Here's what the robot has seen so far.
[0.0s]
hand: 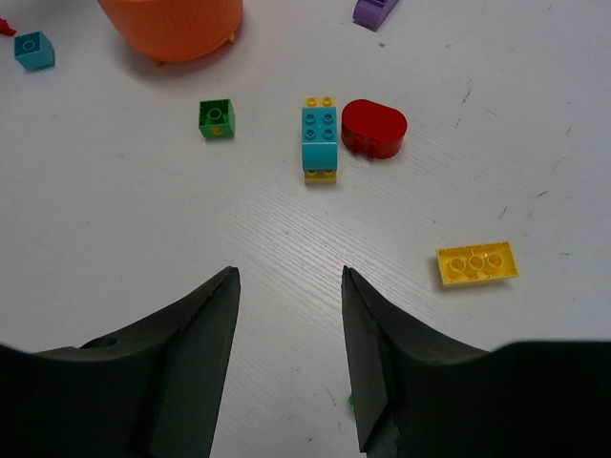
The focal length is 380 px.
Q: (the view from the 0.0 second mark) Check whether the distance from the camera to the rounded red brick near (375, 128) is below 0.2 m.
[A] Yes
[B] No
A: [B]
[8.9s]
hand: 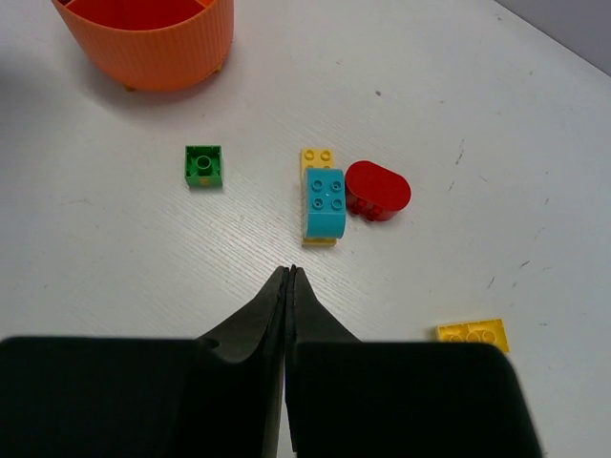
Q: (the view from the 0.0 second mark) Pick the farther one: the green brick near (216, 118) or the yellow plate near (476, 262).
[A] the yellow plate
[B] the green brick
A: [B]
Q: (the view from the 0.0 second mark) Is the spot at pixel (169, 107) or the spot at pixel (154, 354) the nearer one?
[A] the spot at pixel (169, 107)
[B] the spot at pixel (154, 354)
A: [B]
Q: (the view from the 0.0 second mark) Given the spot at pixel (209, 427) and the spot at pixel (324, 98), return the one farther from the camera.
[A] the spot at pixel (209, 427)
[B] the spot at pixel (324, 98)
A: [B]
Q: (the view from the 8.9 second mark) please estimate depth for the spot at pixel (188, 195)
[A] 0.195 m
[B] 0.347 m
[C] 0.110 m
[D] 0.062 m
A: [B]
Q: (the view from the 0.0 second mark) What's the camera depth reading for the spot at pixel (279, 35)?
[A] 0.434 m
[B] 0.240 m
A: [A]
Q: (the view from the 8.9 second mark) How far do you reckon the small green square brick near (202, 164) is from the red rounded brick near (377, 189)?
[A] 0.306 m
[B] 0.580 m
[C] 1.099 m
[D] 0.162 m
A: [D]
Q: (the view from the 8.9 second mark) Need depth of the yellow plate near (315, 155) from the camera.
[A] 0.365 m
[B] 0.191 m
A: [A]
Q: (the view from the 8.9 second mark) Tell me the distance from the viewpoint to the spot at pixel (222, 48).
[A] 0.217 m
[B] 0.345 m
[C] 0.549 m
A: [B]
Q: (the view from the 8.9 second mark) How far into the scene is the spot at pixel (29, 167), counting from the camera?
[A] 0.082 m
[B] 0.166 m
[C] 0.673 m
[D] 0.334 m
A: [D]
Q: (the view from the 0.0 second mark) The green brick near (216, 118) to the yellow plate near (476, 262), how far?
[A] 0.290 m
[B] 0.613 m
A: [A]
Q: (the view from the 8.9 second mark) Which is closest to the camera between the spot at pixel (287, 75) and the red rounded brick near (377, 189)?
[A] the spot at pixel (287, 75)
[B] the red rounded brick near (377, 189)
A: [B]
